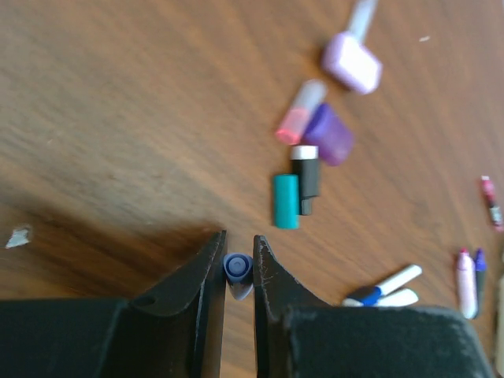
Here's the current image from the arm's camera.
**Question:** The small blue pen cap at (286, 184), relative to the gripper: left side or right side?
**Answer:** Right.

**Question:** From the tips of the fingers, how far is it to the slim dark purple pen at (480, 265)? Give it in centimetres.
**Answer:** 38.2 centimetres.

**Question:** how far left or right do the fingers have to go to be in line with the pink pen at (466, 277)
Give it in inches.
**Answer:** Right: 10.2 inches.

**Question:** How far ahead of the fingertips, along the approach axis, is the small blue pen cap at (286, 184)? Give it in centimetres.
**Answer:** 3.6 centimetres.

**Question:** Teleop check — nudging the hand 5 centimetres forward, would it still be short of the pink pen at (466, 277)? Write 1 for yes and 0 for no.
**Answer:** 1

